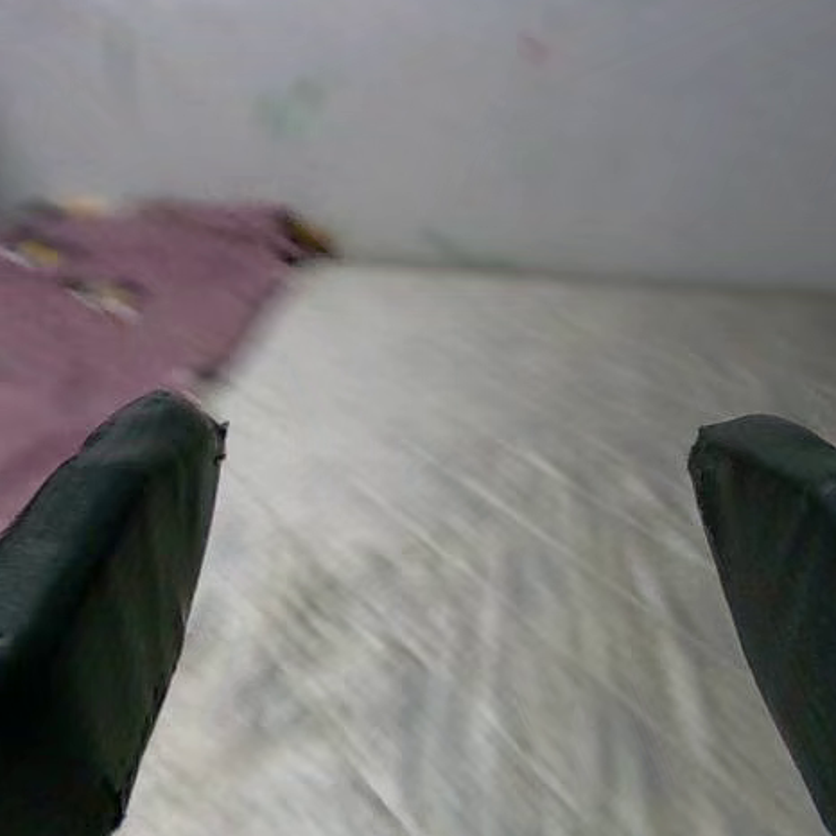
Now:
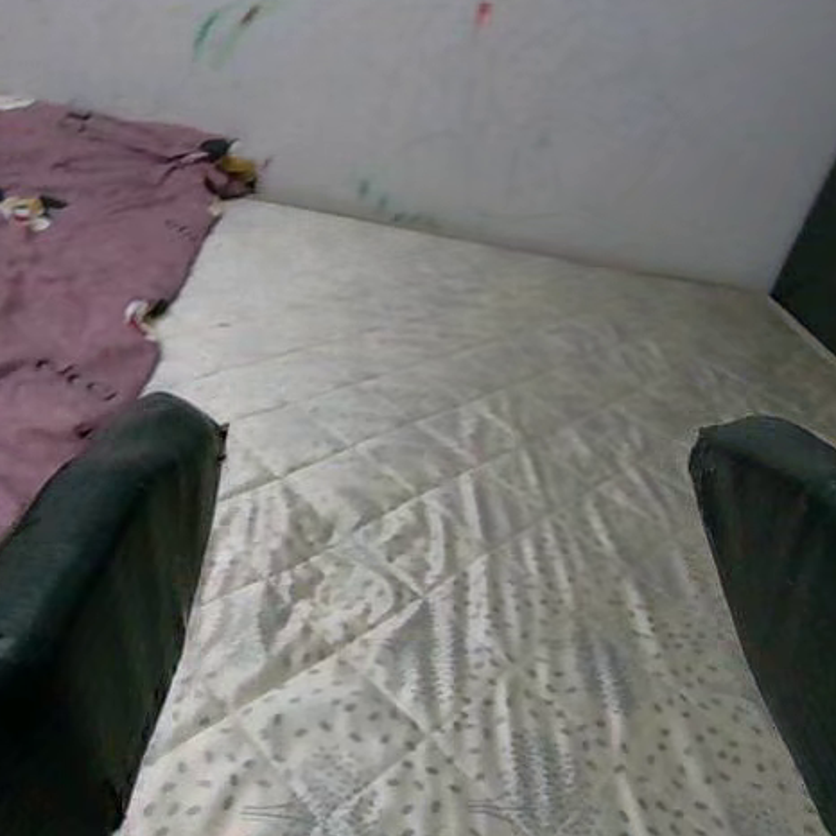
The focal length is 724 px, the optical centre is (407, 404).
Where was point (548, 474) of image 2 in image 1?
[592, 521]
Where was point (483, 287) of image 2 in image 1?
[553, 325]
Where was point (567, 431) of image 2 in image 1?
[619, 468]
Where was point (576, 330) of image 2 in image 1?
[655, 361]
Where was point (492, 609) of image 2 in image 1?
[498, 675]
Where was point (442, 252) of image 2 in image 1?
[514, 292]
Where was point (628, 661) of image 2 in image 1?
[656, 738]
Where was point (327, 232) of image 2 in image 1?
[395, 285]
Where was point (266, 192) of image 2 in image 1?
[339, 254]
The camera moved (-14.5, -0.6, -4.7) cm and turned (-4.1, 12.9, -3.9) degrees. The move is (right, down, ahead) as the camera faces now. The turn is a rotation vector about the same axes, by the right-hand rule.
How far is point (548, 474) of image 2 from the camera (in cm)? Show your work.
Same point in image 1: (592, 521)
Lens distortion: small
With the camera's turn undone = (592, 521) rotated by (4.1, -12.9, 3.9) degrees = (418, 472)
Shift in x = 418 - 548 = -130 px
Pixels from centre = 418 - 407 = 11 px
Depth = (focal length * move right - pixels from centre * move ahead) / shift = (724 * (-14.5) - 11 * (-4.7)) / (-130) = (-10498 - (-51.7)) / (-130) = -10446.3 / (-130) = 80.4 cm
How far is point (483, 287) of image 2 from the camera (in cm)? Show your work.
Same point in image 1: (553, 325)
Lens distortion: small
With the camera's turn undone = (553, 325) rotated by (4.1, -12.9, 3.9) degrees = (395, 279)
Shift in x = 395 - 483 = -88 px
Pixels from centre = 395 - 407 = -12 px
Depth = (focal length * move right - pixels from centre * move ahead) / shift = (724 * (-14.5) - (-12) * (-4.7)) / (-88) = (-10498 - 56.4) / (-88) = -10554.4 / (-88) = 119.9 cm
